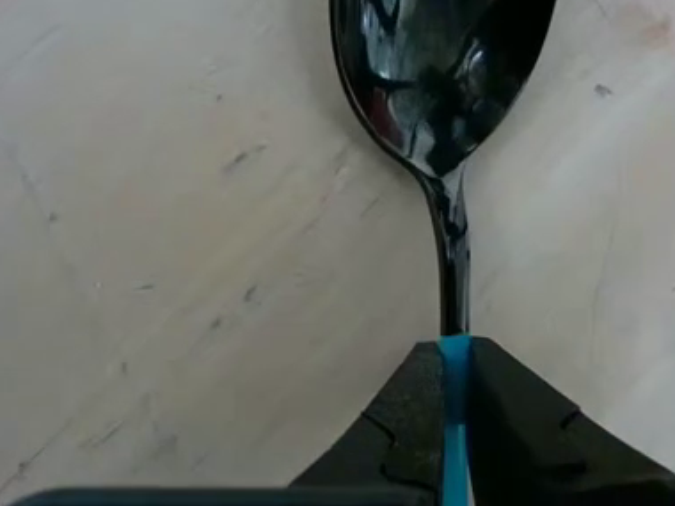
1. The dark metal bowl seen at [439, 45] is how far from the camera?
8.9 cm
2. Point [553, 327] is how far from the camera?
11.5 cm
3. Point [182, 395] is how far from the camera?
9.6 cm
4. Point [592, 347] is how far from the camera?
11.9 cm
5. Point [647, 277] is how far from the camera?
12.0 cm
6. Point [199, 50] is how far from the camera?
9.0 cm
